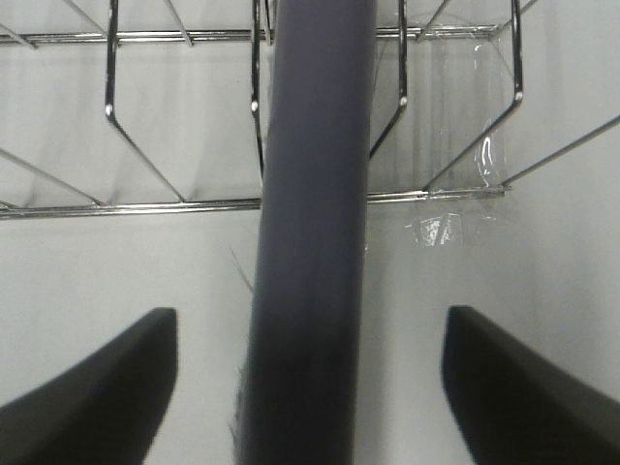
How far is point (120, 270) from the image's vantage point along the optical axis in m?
0.221

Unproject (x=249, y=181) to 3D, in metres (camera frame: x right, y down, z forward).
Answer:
(-0.029, -0.016, 0.228)

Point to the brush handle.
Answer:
(315, 243)

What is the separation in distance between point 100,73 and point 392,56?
0.140 m

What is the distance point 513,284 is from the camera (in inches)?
9.01

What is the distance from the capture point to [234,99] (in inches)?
9.14

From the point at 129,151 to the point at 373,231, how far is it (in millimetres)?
120

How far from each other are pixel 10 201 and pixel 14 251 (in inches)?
0.91

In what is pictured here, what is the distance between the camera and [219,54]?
234 mm

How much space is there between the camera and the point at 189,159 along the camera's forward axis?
0.228 metres

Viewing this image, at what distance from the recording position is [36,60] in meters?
0.230

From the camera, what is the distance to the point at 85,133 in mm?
227

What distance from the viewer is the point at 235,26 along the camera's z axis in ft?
0.775

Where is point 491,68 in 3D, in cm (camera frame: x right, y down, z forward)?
(8.9, -7.2, 24.0)

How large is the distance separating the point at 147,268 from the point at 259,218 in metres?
0.055
